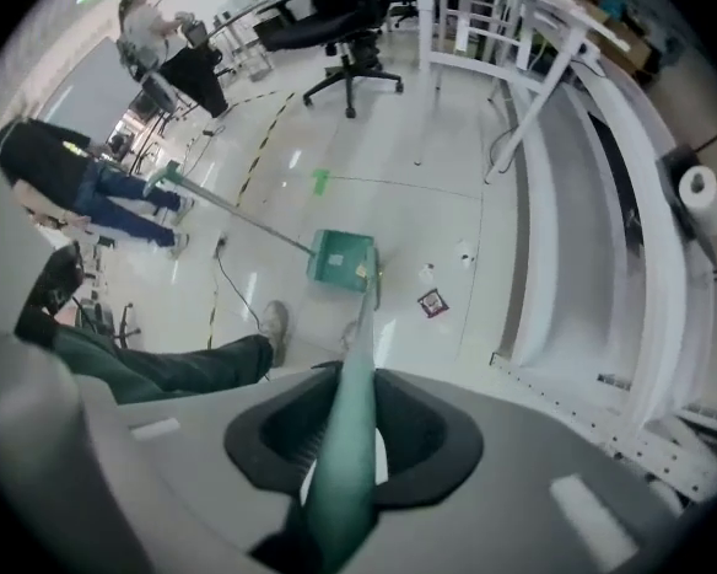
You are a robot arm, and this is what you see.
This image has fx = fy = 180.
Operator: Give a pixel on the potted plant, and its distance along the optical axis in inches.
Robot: not in frame
Operator: Estimate the true distance between the spot at (373, 241) and the spot at (204, 239). (Unit: inches)
Robot: 45.4 inches
Operator: Locate a green dustpan and estimate the distance from the camera (inches).
Robot: (340, 259), 31.9 inches
Operator: what depth is the square wrapper at (431, 301) at
(Unit: inches)
Robot: 27.8 inches
